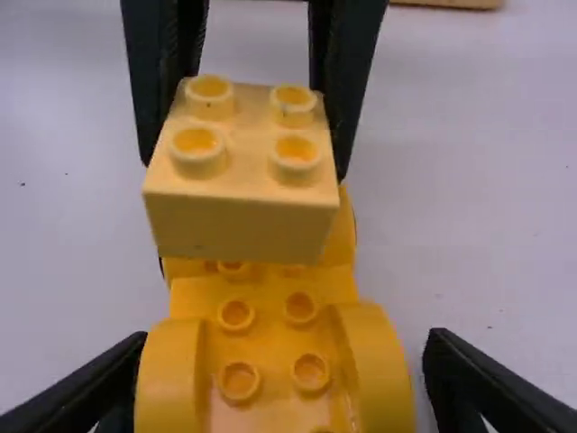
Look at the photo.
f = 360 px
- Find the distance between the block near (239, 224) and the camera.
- 0.062 m
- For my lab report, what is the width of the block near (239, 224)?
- 0.032 m
